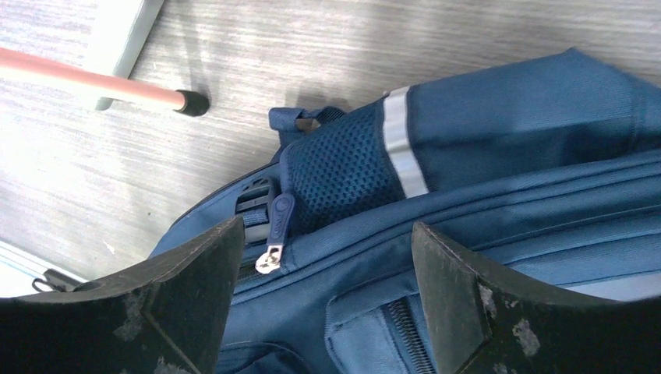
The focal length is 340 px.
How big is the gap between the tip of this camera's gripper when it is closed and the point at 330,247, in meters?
0.02

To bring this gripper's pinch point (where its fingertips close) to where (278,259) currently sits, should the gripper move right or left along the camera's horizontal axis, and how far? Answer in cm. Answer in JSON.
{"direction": "left", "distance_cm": 2.4}

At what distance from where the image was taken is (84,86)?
185 mm

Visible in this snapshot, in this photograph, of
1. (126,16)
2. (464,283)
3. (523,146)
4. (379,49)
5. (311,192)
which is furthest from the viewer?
(126,16)

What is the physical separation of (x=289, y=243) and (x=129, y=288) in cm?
10.1

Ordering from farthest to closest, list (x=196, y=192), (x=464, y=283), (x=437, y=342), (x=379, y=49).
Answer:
(x=196, y=192) > (x=379, y=49) > (x=437, y=342) > (x=464, y=283)

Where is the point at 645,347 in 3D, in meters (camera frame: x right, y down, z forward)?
(0.039, 0.020, 0.042)

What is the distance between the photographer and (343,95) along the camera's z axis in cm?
22.8

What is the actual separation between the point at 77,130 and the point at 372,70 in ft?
1.10

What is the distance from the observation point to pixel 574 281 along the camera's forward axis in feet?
0.43

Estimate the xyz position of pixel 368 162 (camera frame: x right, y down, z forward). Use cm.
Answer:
(1.8, -1.3, 16.9)

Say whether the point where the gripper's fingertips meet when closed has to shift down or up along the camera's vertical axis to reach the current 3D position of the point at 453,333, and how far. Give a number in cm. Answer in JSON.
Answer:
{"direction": "down", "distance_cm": 2.5}

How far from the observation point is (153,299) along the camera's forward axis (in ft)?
0.24

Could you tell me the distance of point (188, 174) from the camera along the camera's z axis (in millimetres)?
325

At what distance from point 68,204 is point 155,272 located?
1.551 ft

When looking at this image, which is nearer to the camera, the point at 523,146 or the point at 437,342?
the point at 437,342

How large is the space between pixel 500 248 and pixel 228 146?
227mm

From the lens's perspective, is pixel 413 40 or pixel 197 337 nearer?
pixel 197 337

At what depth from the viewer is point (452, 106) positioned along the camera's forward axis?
0.16 m

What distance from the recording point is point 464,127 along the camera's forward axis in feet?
0.51

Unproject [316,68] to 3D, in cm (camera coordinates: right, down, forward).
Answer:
(-1.1, -8.0, 22.6)

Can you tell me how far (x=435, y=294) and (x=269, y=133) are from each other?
0.631 ft

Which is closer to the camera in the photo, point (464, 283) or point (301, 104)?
point (464, 283)

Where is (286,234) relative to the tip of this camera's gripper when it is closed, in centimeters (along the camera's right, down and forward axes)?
(-2.0, 0.7, 2.3)

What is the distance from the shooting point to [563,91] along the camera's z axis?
0.15 meters

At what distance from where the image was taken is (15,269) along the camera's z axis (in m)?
0.63

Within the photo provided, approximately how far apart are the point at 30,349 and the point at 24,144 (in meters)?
0.51
